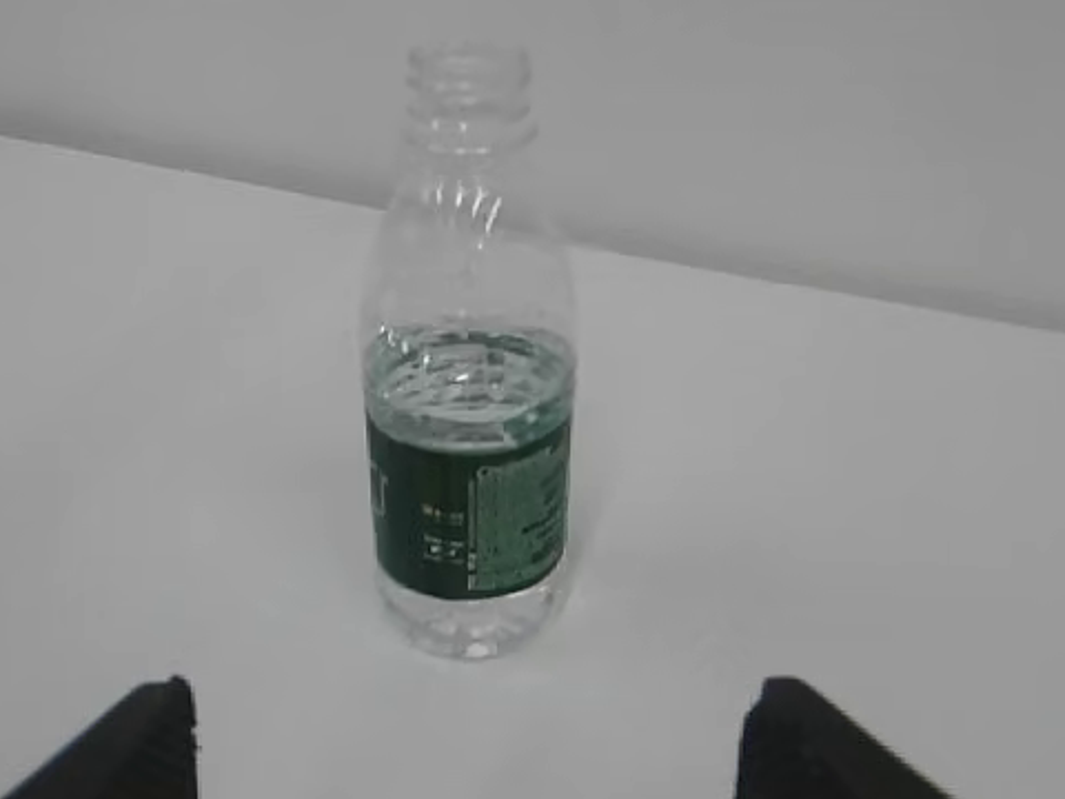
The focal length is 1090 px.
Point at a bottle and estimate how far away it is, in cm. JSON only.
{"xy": [471, 305], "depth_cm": 27.5}
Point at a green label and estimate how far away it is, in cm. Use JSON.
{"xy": [471, 527], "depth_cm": 30.0}
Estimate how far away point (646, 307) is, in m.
0.515
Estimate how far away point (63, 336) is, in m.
0.485
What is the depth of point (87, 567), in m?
0.367
